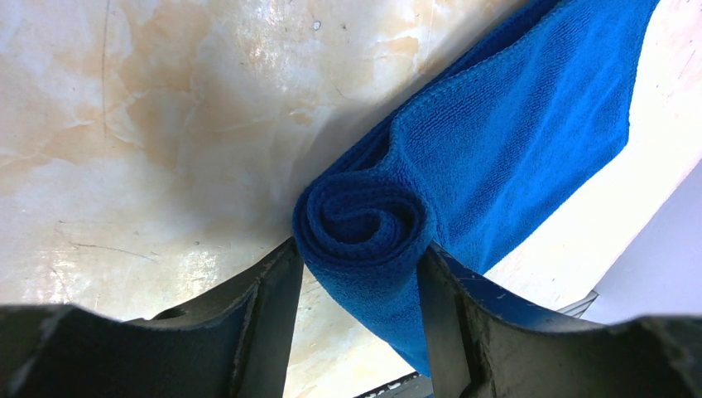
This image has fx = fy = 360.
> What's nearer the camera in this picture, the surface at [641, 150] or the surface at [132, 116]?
Pretty sure it's the surface at [132, 116].
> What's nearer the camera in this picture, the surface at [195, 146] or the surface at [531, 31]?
Pretty sure it's the surface at [195, 146].
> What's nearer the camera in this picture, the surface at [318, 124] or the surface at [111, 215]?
Pretty sure it's the surface at [111, 215].
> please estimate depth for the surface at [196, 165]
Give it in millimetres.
Close to 108mm.
